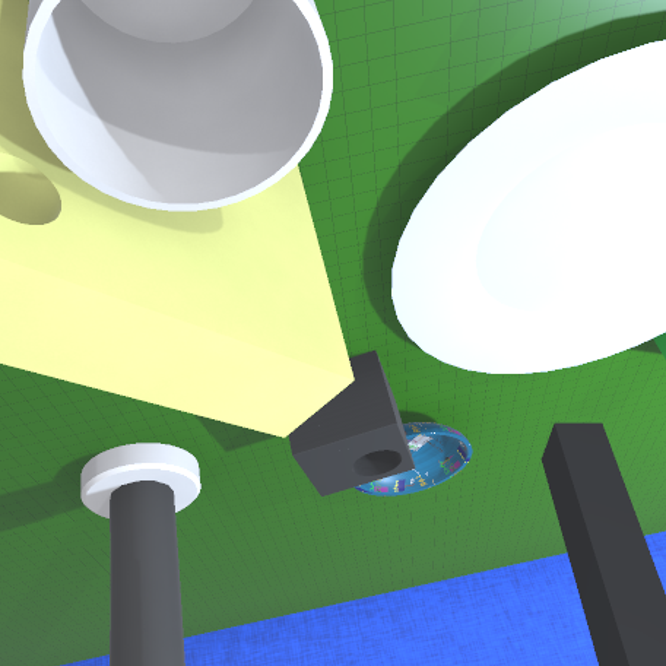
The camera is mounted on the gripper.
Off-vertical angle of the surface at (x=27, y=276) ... 89°
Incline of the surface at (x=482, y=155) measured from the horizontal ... 9°
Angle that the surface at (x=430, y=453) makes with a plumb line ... 58°
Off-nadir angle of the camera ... 52°
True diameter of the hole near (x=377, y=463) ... 3 centimeters
